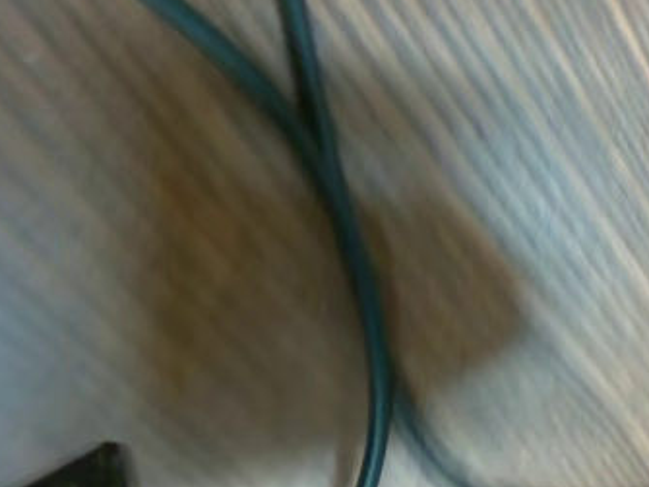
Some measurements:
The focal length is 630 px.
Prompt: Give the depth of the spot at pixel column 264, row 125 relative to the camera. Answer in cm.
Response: 10.8 centimeters

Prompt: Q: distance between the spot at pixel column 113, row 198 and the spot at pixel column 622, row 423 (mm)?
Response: 117 millimeters

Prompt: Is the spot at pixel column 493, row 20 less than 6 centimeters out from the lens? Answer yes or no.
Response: no

